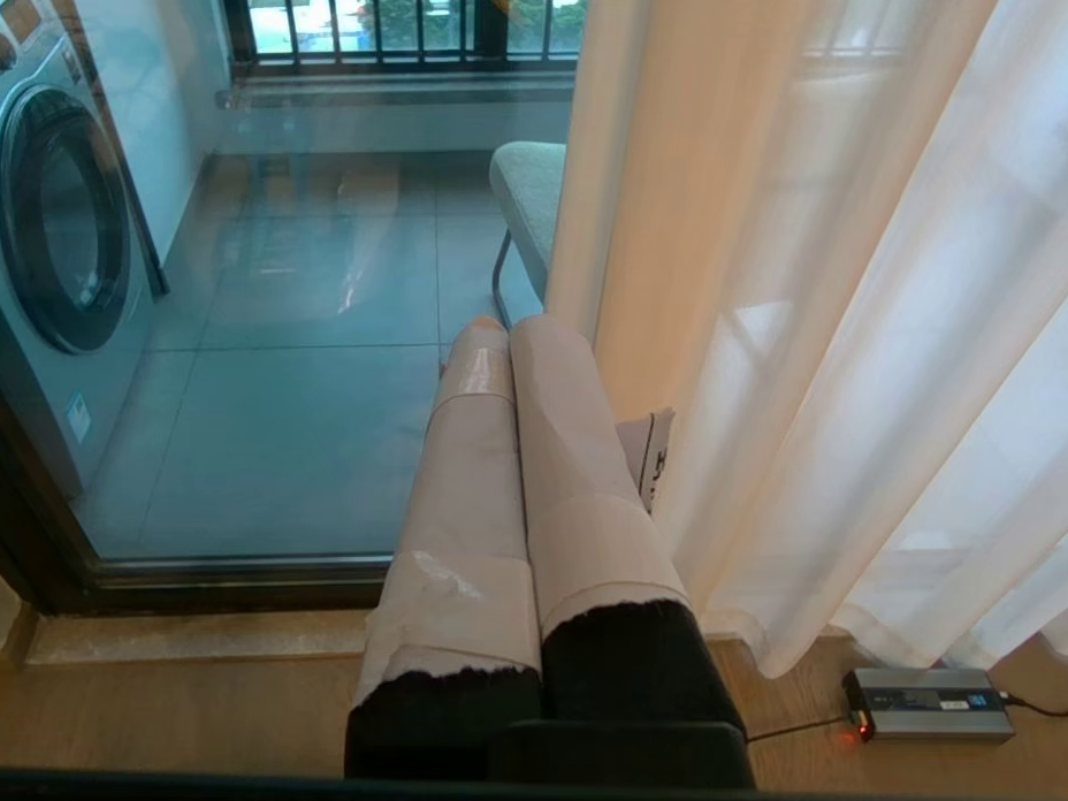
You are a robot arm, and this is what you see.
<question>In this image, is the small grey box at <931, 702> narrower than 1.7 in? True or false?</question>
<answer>false</answer>
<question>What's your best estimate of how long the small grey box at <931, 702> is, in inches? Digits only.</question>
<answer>9.3</answer>
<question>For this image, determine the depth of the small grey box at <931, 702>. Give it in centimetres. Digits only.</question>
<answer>118.3</answer>
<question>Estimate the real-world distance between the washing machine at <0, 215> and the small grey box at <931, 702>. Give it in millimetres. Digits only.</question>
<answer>1477</answer>
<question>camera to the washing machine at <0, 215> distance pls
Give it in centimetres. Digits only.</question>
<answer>79.1</answer>
